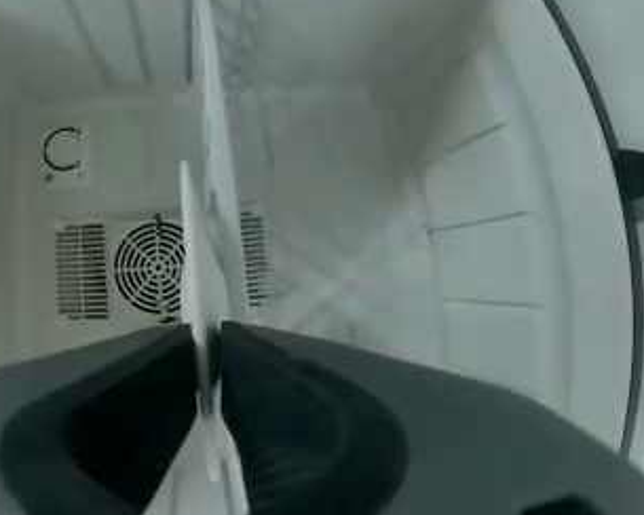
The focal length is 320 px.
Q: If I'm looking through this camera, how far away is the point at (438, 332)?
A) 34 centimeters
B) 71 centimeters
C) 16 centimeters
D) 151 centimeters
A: A
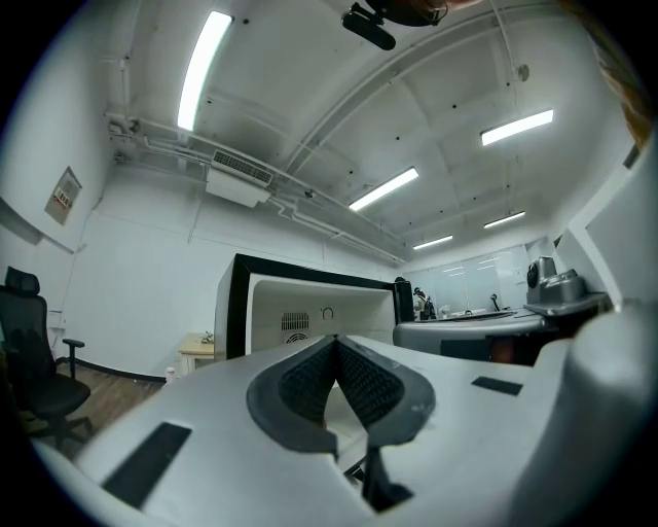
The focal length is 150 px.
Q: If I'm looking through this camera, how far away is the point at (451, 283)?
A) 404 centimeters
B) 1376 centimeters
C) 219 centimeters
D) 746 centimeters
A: A
